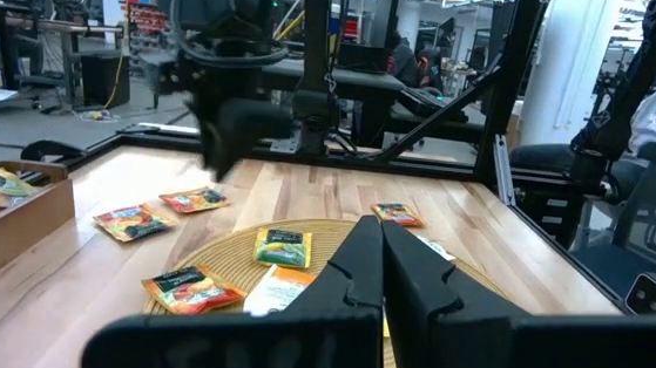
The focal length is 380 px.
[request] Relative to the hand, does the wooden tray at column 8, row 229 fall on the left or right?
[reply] left
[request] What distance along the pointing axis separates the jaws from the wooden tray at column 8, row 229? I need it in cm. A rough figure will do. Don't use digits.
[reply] twenty-three centimetres
